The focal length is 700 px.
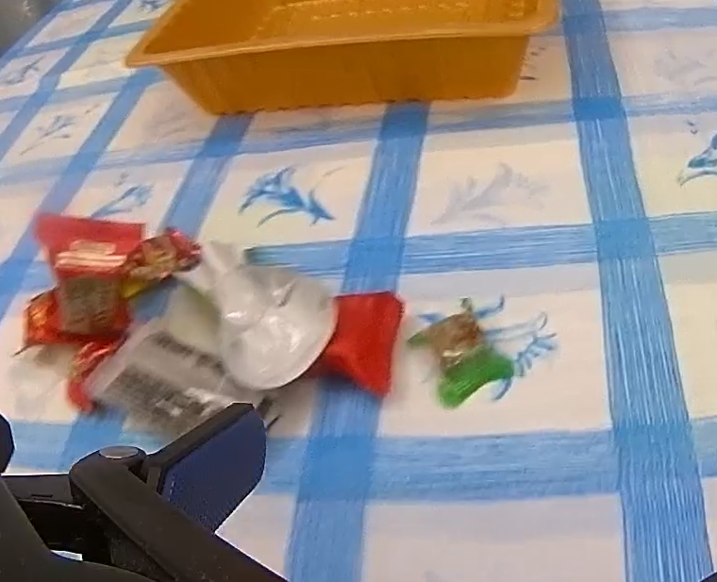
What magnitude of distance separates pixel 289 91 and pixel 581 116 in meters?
0.178

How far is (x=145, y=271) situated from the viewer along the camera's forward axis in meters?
0.341

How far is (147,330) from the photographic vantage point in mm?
313

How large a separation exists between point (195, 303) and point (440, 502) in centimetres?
15.8

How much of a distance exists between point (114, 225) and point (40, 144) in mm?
268

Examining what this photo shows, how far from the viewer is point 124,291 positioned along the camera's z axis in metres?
0.323

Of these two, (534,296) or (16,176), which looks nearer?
(534,296)

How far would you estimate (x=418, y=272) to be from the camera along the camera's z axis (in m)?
0.321

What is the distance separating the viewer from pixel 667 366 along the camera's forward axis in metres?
0.252

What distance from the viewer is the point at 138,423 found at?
30.0 centimetres

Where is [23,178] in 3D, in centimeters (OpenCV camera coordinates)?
(-25.5, -7.8, 48.2)

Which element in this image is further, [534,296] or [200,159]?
[200,159]

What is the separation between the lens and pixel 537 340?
0.911 feet

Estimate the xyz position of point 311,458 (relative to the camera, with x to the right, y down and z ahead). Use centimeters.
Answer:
(-1.9, 6.4, 26.7)

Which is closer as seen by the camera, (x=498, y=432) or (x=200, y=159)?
(x=498, y=432)

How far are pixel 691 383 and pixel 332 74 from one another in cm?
27.0

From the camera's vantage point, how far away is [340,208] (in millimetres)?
368

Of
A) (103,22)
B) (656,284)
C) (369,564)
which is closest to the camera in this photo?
(369,564)

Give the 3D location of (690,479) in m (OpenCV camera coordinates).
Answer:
(0.111, 0.067, 0.218)

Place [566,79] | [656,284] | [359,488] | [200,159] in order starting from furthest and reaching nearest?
[200,159], [566,79], [656,284], [359,488]

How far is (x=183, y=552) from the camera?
0.072m

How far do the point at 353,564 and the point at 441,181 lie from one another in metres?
0.206

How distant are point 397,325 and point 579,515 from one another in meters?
0.109
